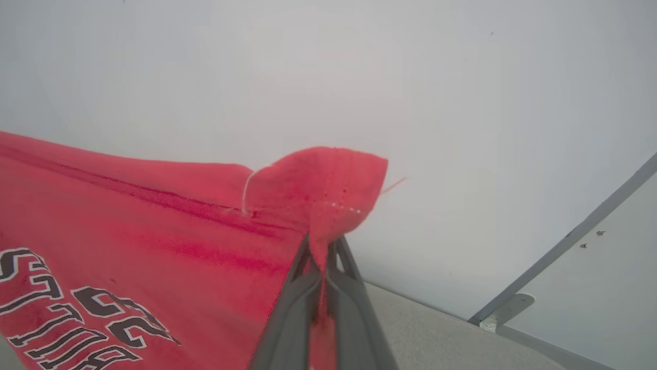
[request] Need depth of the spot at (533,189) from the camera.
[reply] In camera coordinates, the spot at (533,189) has a depth of 43.3 centimetres.
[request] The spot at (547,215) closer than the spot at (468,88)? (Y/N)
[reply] N.
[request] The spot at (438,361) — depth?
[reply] Along the camera's viewing axis, the spot at (438,361) is 38.9 centimetres out.
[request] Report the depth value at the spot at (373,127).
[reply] The distance between the lens and the spot at (373,127) is 44.2 centimetres.
